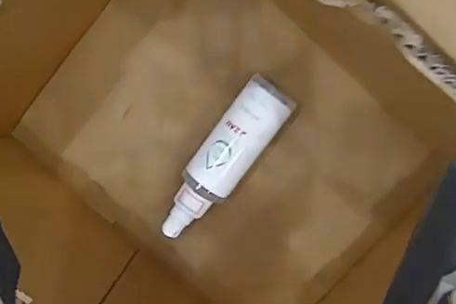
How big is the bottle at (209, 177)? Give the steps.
Actual size ~ 14.0 cm
Endpoints: (166, 235), (277, 88)
Size in pixels = sqrt((277 - 166)**2 + (235 - 88)**2) = 184 px
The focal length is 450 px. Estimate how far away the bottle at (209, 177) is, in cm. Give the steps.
Distance from the camera = focal length * actual size / size in pixels = 450 * 14.0 / 184 = 34.2 cm
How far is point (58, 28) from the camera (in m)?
0.313
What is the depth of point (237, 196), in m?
0.367
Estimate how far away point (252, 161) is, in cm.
33.6
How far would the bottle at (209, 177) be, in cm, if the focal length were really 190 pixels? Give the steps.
Distance from the camera = focal length * actual size / size in pixels = 190 * 14.0 / 184 = 14.5 cm
